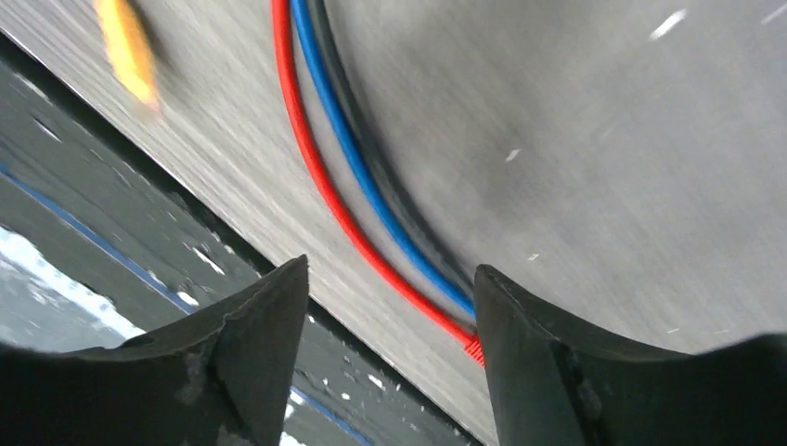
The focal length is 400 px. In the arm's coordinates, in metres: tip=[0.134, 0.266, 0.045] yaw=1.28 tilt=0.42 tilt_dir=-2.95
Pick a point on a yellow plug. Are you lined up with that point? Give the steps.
Yellow plug: at (129, 53)
Where the gripper would land: (406, 220)
Gap right in the image: about -0.106 m
Gap up in the image: about 0.069 m
Image right, in the arm's axes = (cos(yaw), sin(yaw)) = (cos(1.28), sin(1.28)) = (0.287, 0.958)
Image up, in the arm's axes = (-sin(yaw), cos(yaw)) = (-0.958, 0.287)
Move = gap right * image right + gap up * image up = -0.106 * (0.287, 0.958) + 0.069 * (-0.958, 0.287) = (-0.097, -0.082) m
New position = tip + move = (0.134, 0.266) + (-0.097, -0.082) = (0.037, 0.184) m
Distance to move = sqrt((-0.097)^2 + (-0.082)^2) = 0.127 m
Lined up (within 0.02 m)? 0.127 >= 0.02, so no
